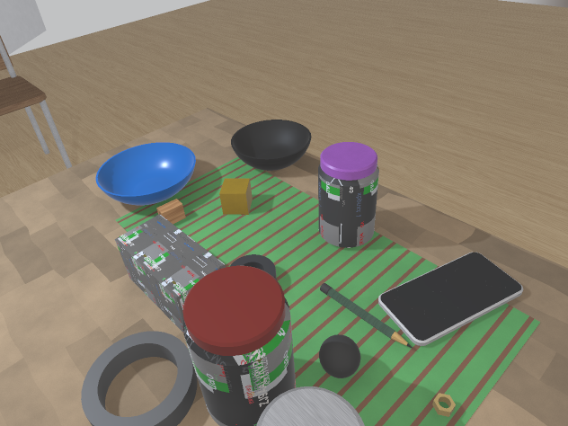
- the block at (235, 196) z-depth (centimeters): 62.2
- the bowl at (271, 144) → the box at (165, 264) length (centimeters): 37.5
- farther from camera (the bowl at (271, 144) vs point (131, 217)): bowl at (271, 144)
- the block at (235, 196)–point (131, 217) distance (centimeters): 16.8
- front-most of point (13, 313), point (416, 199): point (13, 313)
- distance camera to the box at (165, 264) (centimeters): 47.2
